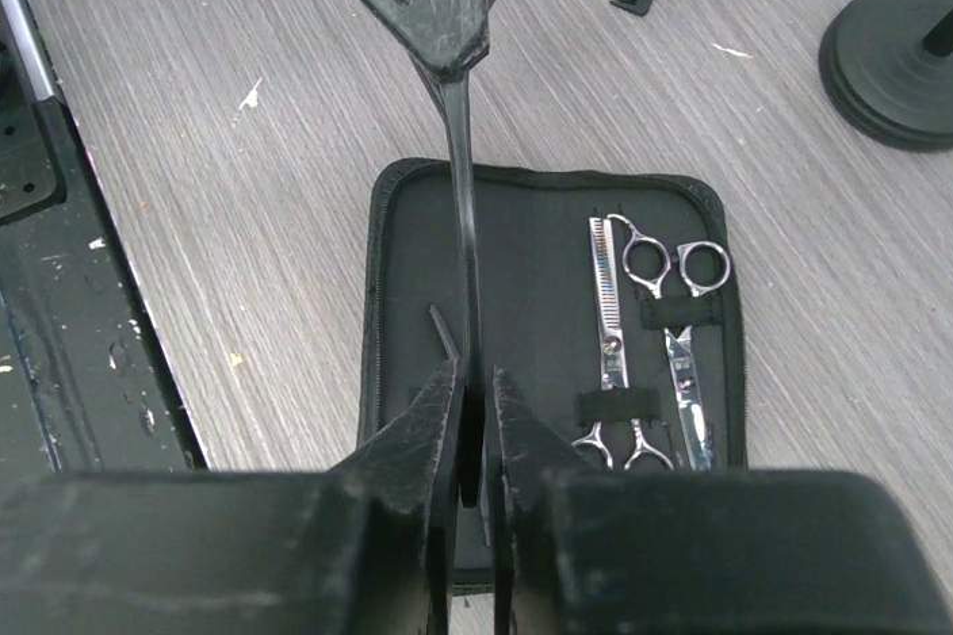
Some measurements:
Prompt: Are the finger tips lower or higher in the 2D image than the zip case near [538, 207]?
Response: Lower.

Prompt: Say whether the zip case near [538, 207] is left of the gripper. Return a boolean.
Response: False

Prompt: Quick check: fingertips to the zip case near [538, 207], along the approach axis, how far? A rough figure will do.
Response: 17 centimeters.

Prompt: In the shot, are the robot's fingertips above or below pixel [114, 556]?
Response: Above.

